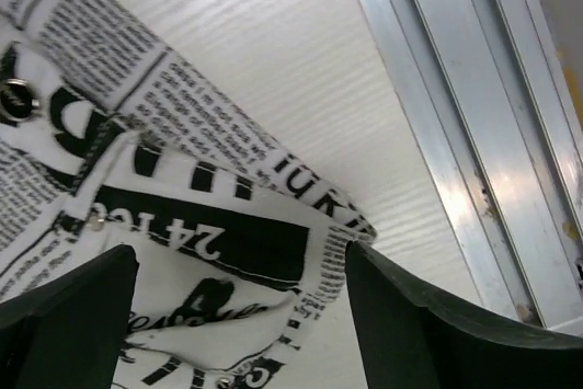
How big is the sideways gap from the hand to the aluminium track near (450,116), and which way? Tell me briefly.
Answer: 0.087m right, more or less.
